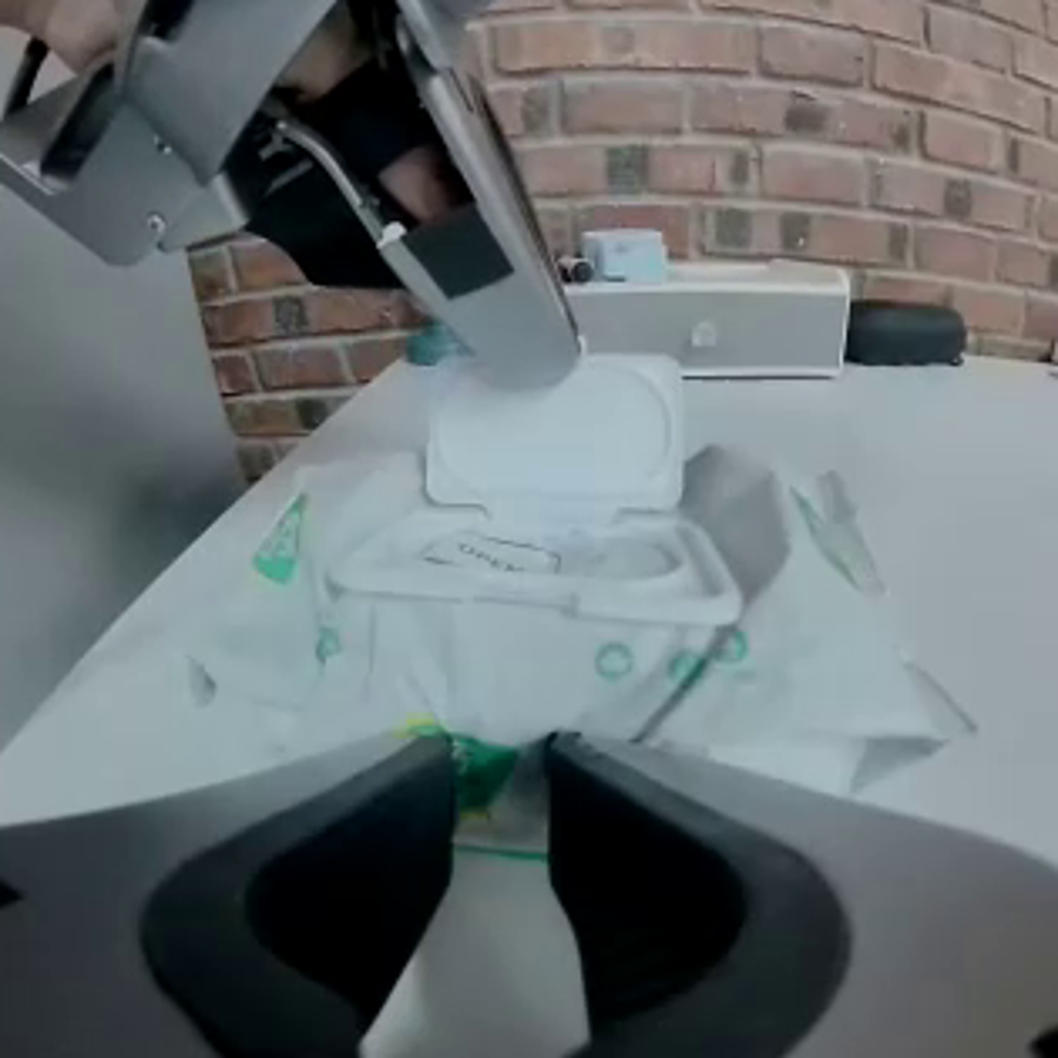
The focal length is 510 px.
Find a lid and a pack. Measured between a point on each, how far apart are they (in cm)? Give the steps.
Lid: at (552, 434), depth ≈ 15.9 cm
Pack: at (841, 646), depth ≈ 9.2 cm
Difference across the image ≈ 7.4 cm
Depth difference = 15.9 - 9.2 = 6.7 cm
Distance = sqrt(difference across the image^2 + depth difference^2) = sqrt(7.4^2 + 6.7^2) = 10.0 cm
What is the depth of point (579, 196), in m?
0.431
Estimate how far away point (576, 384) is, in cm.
15.7
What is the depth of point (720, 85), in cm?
36.7
